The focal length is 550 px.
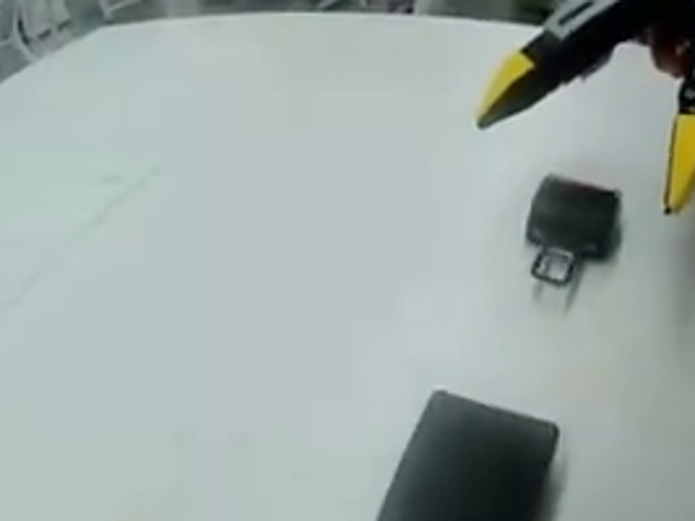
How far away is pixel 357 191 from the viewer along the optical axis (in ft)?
1.209

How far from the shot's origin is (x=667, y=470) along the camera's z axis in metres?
0.186

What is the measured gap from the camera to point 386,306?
28.2 cm

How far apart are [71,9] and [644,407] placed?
4138 mm

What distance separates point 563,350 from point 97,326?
252 mm

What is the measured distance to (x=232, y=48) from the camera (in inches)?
26.70

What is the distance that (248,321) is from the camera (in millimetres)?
284

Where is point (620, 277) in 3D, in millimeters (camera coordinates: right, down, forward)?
(150, 8, 278)

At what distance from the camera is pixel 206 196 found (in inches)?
15.20

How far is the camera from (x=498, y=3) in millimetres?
2369

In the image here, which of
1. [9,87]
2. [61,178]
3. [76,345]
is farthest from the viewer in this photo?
[9,87]

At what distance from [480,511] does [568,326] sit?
127 millimetres

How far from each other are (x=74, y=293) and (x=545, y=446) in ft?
0.938

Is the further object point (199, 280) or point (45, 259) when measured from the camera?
point (45, 259)

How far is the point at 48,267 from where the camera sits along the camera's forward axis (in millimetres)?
347

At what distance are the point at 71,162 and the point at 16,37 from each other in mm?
3123

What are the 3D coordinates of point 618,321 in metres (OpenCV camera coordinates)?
(0.136, 0.031, 0.254)

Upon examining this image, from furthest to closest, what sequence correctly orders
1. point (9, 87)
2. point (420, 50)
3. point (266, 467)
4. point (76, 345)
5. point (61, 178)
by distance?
point (9, 87) > point (420, 50) > point (61, 178) > point (76, 345) > point (266, 467)

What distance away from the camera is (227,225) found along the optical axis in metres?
0.355

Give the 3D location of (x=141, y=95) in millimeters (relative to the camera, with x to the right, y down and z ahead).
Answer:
(-239, -188, 582)

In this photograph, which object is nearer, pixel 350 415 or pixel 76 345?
pixel 350 415

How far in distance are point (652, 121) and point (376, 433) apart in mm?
382

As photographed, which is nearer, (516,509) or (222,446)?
(516,509)
